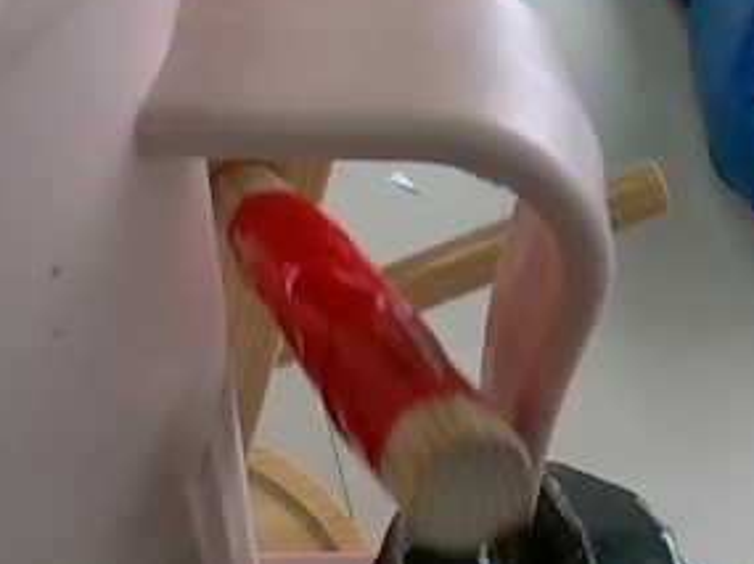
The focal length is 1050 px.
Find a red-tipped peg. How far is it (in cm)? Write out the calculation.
Pixel: (355, 340)
Edges: (251, 186), (499, 533)
Apparent size = √((499 - 251)² + (533 - 186)²) = 427 px
Real size ≈ 3.3 cm
Distance from the camera = focal length · real size / apparent size = 1050 · 3.3 / 427 = 8.1 cm
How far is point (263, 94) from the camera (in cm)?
6.5
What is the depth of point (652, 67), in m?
0.437
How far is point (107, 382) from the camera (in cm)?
7.0
